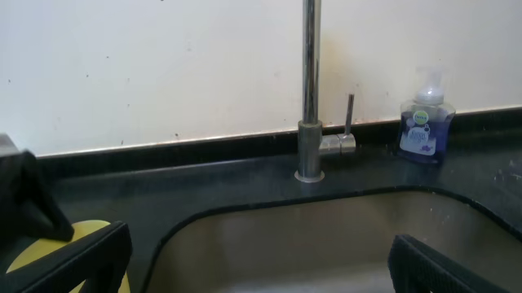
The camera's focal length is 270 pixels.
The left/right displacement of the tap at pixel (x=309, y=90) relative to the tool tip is 58 millimeters to the right.
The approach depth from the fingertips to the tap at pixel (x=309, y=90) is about 366 millimeters.
